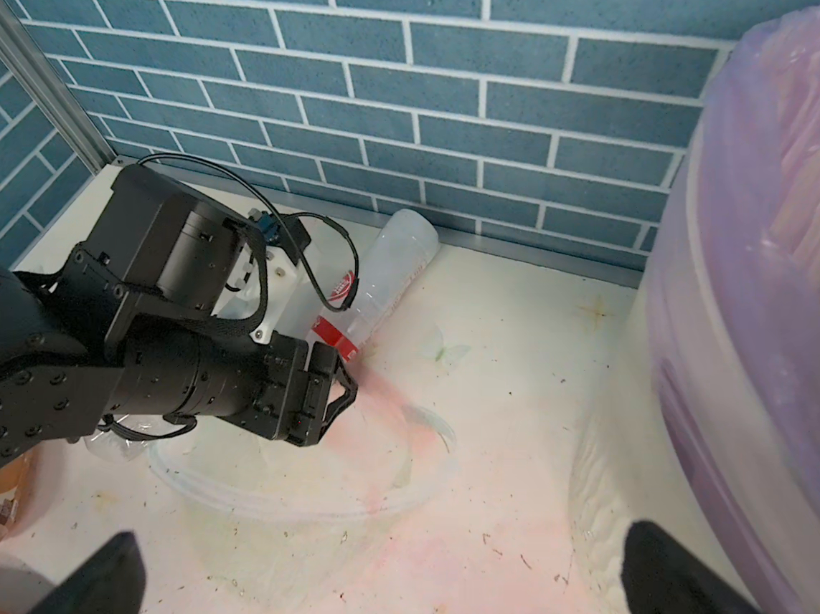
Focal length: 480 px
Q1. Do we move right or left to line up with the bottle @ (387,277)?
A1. right

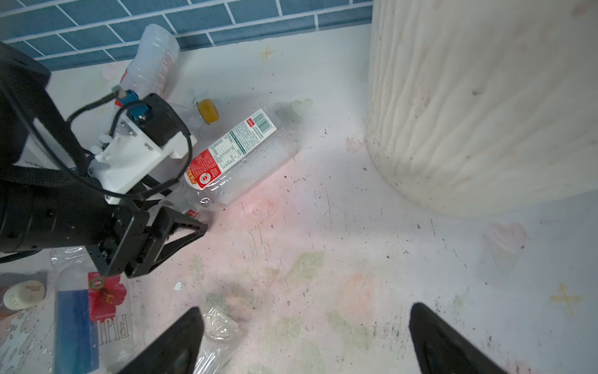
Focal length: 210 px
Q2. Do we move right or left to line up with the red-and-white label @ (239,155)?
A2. left

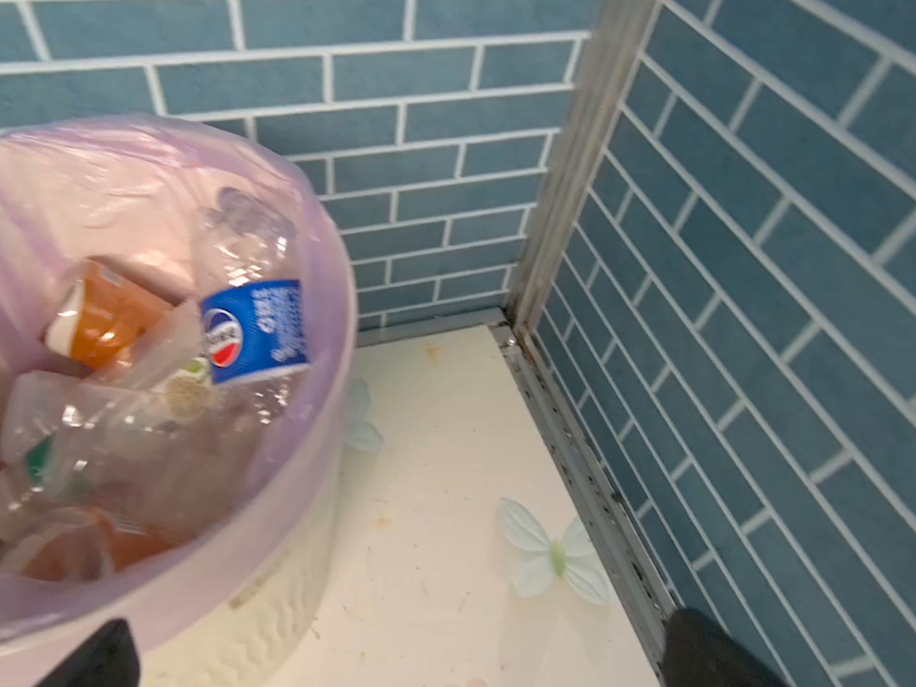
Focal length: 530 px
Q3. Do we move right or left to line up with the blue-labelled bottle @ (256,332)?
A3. left

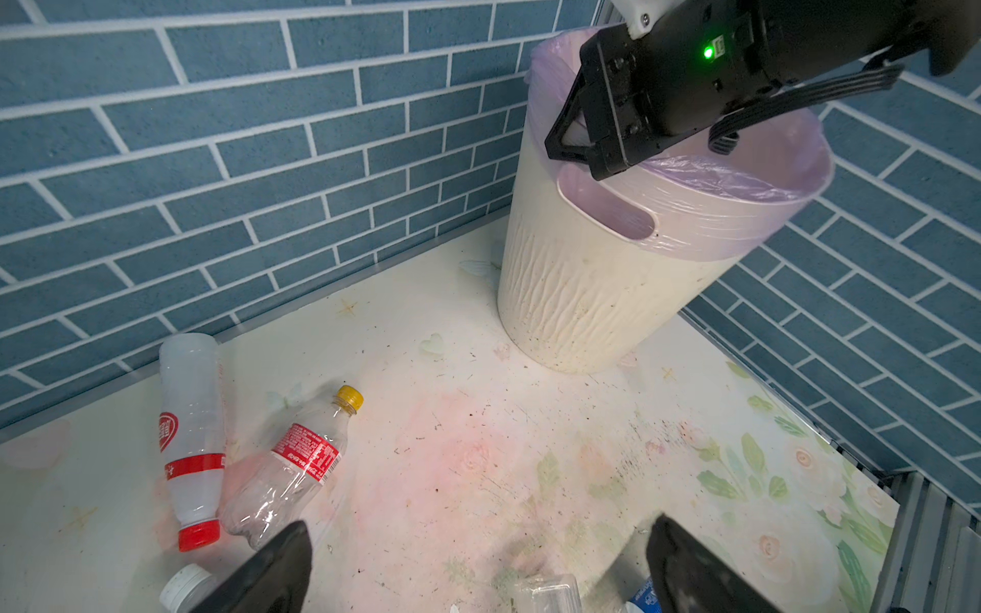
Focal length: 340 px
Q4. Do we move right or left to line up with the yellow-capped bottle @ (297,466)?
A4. left

